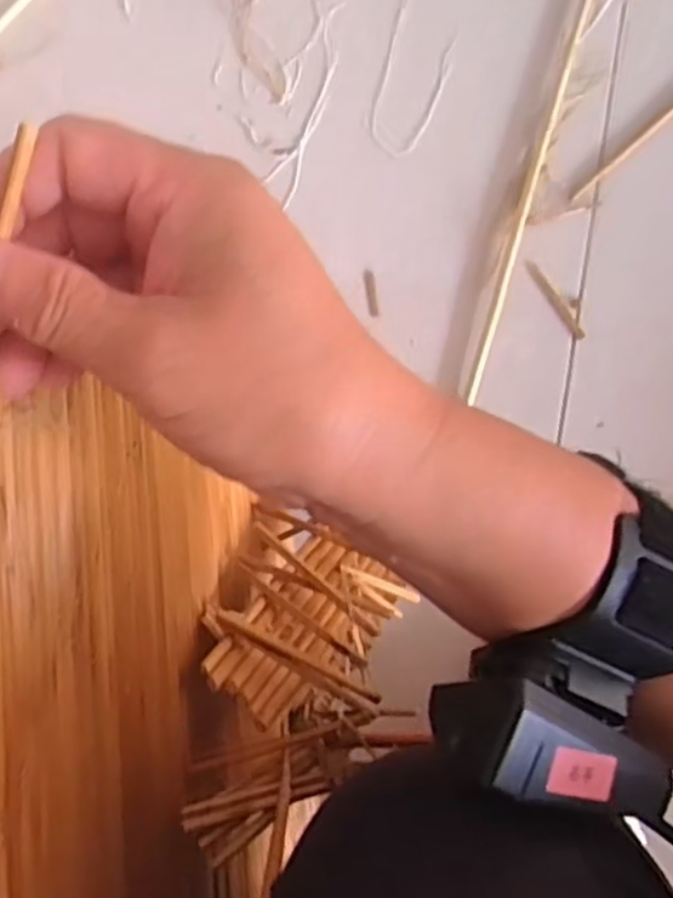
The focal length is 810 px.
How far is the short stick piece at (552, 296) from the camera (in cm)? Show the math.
Edge pixels: (530, 261), (583, 339)
Real size ≈ 7.1 cm
Apparent size = √((583 - 530)² + (339 - 261)²) = 94 px
Distance = focal length × real size / apparent size = 810 × 7.1 / 94 = 61.2 cm
